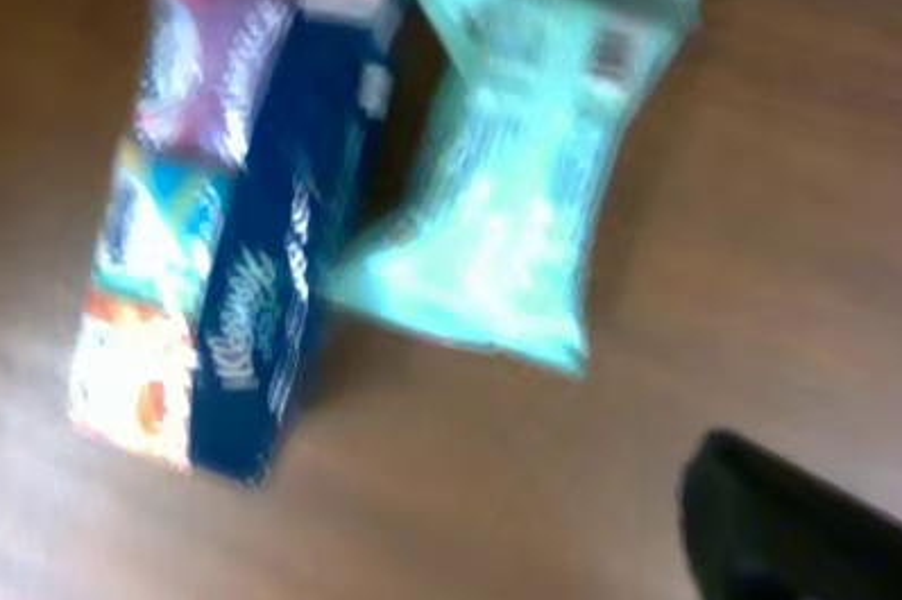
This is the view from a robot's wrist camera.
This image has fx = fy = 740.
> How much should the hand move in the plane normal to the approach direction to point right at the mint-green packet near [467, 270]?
right: 3.7 cm; down: 4.1 cm
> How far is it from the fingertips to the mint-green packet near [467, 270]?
13.4 cm
